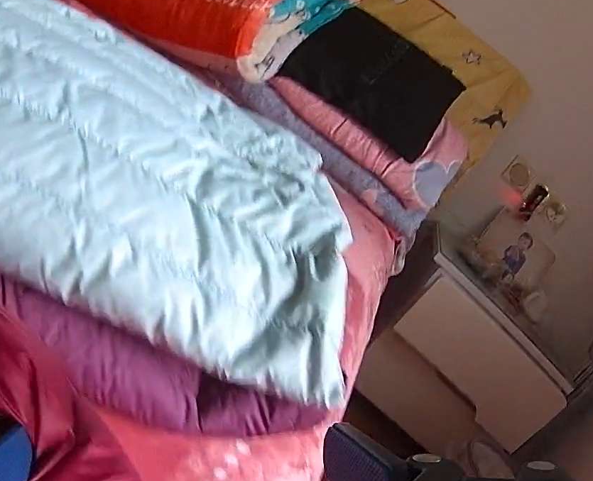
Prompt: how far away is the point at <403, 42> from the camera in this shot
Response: 46.0 in

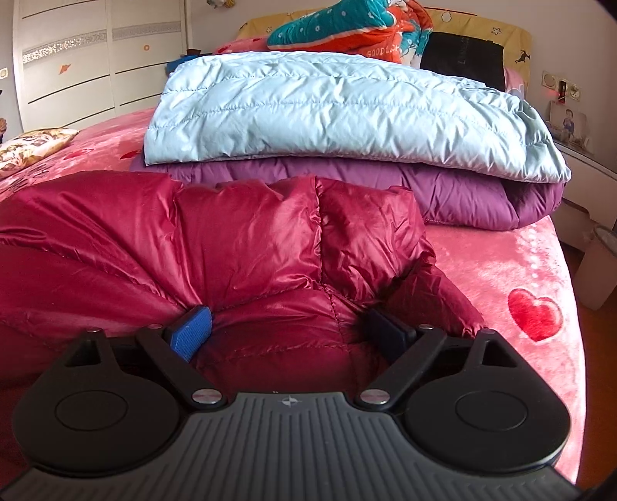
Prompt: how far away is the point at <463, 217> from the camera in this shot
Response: 9.6 in

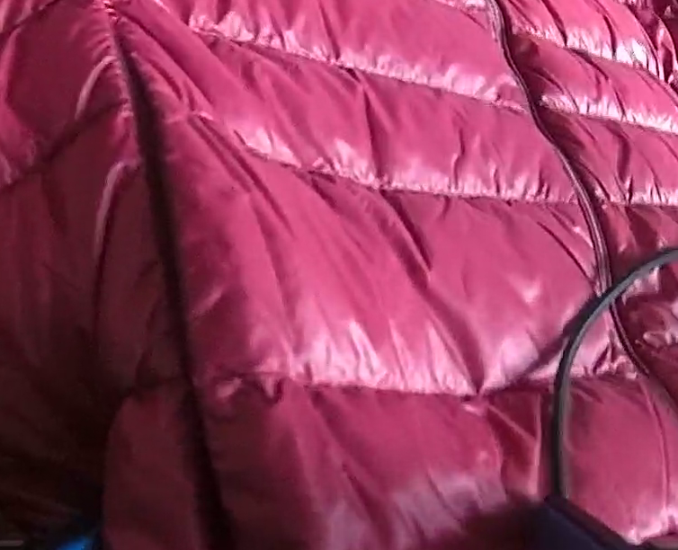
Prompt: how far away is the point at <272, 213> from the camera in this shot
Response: 5.4 in

